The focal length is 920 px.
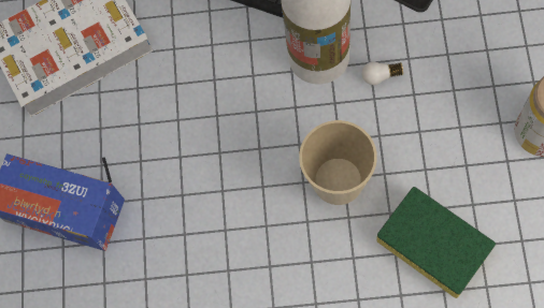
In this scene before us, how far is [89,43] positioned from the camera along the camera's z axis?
113.0 cm

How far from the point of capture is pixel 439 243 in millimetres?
1026

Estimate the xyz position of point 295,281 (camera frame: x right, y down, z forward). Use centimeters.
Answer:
(2.6, 14.7, 105.4)

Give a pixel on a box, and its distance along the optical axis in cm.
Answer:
(55, 202), 103.1 cm

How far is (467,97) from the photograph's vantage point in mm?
1111

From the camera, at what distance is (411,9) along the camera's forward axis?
1.15 m

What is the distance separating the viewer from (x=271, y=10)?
1.15 m

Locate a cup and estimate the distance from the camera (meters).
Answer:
(338, 160), 1.092 meters

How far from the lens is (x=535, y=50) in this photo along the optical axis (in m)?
1.12

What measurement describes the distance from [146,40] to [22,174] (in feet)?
0.74

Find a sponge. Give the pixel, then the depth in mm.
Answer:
(434, 242), 1027 mm

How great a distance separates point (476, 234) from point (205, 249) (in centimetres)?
31.0

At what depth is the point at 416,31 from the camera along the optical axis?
3.752 feet

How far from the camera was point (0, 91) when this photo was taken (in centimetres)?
115.7

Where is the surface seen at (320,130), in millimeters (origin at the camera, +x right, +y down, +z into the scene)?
(54, -26, 1021)
